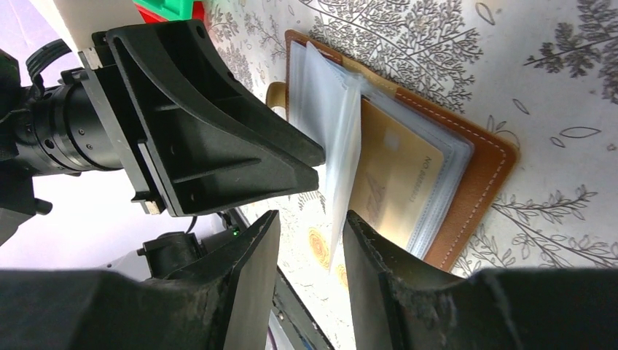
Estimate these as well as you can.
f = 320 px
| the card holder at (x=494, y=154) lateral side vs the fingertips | right |
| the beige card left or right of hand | right |
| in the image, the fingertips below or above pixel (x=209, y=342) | above |
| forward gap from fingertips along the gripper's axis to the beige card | 0.014 m |
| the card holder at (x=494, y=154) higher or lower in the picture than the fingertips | higher |
